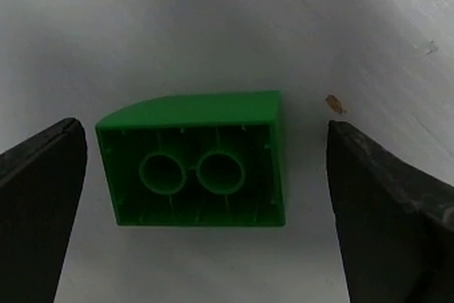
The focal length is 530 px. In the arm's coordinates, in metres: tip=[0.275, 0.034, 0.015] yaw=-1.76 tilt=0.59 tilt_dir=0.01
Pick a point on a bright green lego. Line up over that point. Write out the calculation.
Bright green lego: pixel (195, 160)
Spot straight below the gripper: (203, 133)
Gap right in the picture ~ 0.000 m
Gap up in the picture ~ -0.003 m
Picture right, in the arm's axes = (cos(yaw), sin(yaw)) = (cos(-1.76), sin(-1.76)) = (-0.188, -0.982)
Picture up, in the arm's axes = (-sin(yaw), cos(yaw)) = (0.982, -0.188)
Move = gap right * picture right + gap up * picture up = 0.000 * (-0.188, -0.982) + (-0.003) * (0.982, -0.188) = (-0.003, 0.001) m
Target = tip + move = (0.275, 0.034) + (-0.003, 0.001) = (0.272, 0.035) m
Distance to move = sqrt((-0.003)**2 + 0.001**2) = 0.003 m
Lined up already (within 0.02 m)? 0.003 < 0.02, so yes
